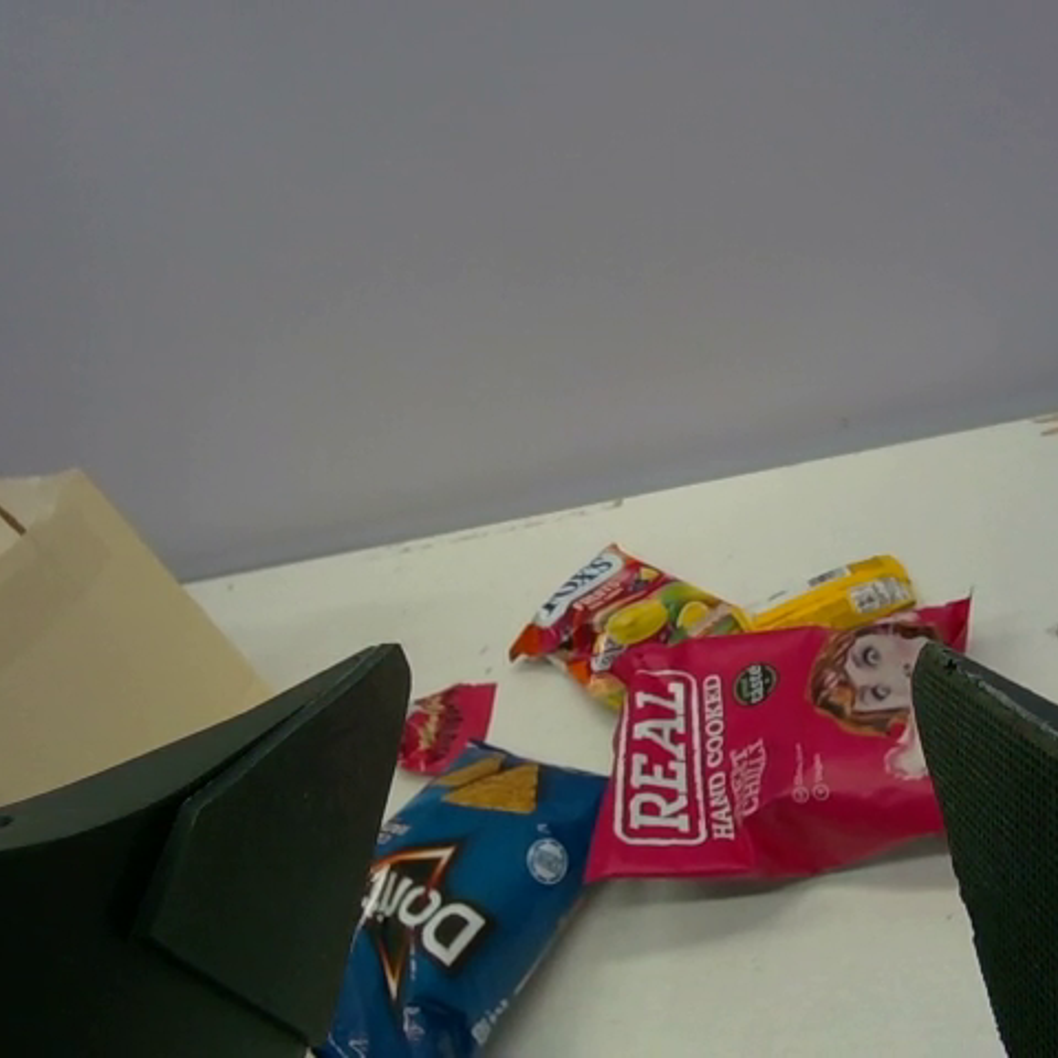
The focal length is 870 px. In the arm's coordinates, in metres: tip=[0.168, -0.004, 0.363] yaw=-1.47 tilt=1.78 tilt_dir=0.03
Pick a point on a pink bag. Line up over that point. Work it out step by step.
Pink bag: at (785, 737)
Going straight down, the gripper lands: below the image
Error right in the image ≈ -0.015 m
Error up in the image ≈ 0.219 m
Image right, in the arm's axes = (cos(yaw), sin(yaw)) = (cos(-1.47), sin(-1.47)) = (0.101, -0.995)
Image up, in the arm's axes = (-sin(yaw), cos(yaw)) = (0.995, 0.101)
Move = error right × image right + error up × image up = -0.015 × (0.101, -0.995) + 0.219 × (0.995, 0.101) = (0.216, 0.037) m
Target = tip + move = (0.168, -0.004) + (0.216, 0.037) = (0.384, 0.033) m
Length of the move = √(0.216² + 0.037²) = 0.219 m
Lined up to begin with (within 0.02 m)? 0.219 ≥ 0.02, so no
